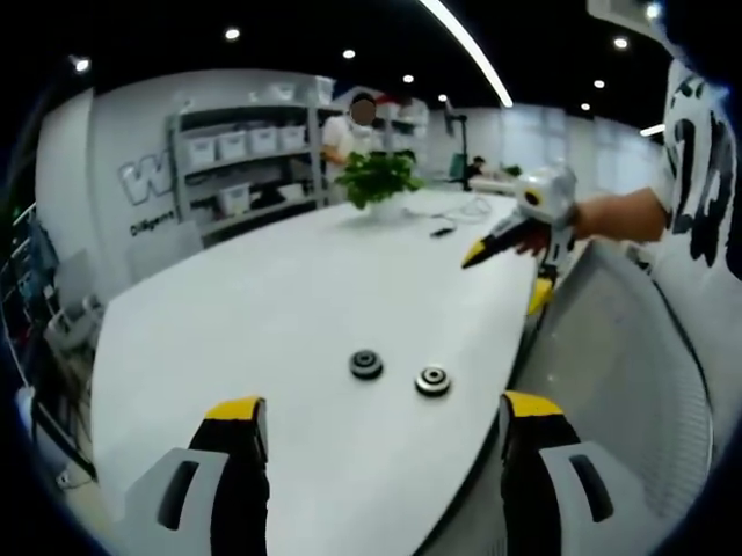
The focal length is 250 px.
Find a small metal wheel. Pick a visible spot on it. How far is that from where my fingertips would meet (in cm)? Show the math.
Where the fingertips would meet: at (385, 400), depth: about 11.6 cm
Small metal wheel: at (366, 365), depth: about 29.7 cm
Ahead = object depth - fingertip depth = 29.7 - 11.6 = 18.1 cm
Right of the fingertips: about -1.8 cm
Down from the fingertips: about 4.2 cm
Total distance = sqrt(ahead^2 + right^2 + down^2) = sqrt(18.1^2 + (-1.8)^2 + 4.2^2) = 18.7 cm
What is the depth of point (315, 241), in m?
0.838
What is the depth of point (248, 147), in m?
1.783
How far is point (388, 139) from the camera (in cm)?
329.5
